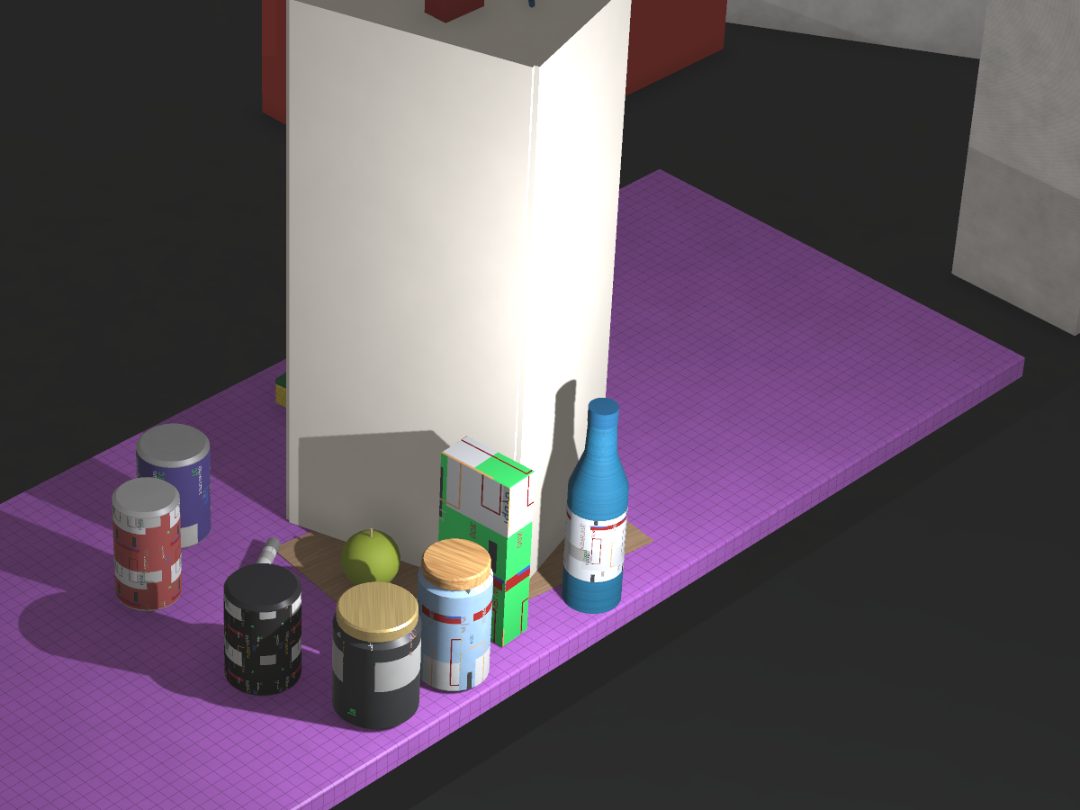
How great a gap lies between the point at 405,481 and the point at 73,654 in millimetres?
370

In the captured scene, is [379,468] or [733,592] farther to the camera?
[733,592]

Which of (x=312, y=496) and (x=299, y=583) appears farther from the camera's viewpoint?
(x=312, y=496)

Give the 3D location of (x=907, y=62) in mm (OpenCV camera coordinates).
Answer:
(626, -583, 5739)

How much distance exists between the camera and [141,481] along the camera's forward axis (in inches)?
130.12

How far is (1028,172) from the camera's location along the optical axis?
4.989m

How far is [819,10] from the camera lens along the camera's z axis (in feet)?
18.957

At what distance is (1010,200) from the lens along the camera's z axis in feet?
16.523

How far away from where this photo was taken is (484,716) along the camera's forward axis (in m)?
4.270

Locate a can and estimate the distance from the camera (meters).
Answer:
(183, 471), 3.361 meters

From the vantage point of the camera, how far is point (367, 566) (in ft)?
10.968

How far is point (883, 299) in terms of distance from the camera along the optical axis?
3.864 meters

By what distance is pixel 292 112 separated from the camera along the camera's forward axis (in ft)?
10.455

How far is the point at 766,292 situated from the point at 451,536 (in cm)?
72.1

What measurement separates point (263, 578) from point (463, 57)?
1.765 ft

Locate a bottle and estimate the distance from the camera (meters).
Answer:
(596, 517), 3.293 meters

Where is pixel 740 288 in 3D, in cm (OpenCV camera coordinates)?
(23.0, -13.4, 387.0)

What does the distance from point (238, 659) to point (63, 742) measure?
0.598 feet

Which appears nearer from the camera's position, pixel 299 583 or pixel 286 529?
pixel 299 583
